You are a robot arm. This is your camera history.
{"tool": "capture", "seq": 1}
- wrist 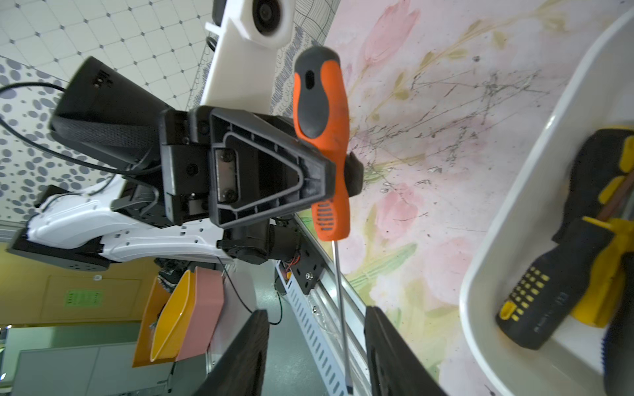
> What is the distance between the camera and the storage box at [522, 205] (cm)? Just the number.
15.8
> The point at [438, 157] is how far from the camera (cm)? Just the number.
27.3
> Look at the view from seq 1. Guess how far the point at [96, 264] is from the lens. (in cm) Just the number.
34.7
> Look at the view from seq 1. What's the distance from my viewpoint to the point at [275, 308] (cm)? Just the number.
47.6
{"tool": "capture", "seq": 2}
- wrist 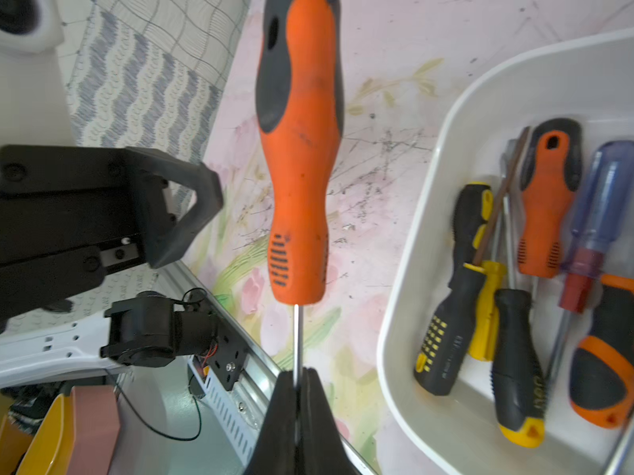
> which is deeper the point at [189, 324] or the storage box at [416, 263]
point at [189, 324]
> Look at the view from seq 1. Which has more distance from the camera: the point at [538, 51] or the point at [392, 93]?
point at [392, 93]
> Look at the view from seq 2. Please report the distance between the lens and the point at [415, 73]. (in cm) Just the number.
30.2
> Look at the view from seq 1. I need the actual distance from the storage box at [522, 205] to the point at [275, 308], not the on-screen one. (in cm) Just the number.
45.1
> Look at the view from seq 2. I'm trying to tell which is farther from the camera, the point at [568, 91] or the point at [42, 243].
point at [568, 91]
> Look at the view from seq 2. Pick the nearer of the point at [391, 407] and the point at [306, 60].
point at [306, 60]
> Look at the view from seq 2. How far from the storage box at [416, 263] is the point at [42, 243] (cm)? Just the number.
22.7
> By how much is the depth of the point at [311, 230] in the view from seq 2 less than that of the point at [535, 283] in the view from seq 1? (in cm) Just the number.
8.2
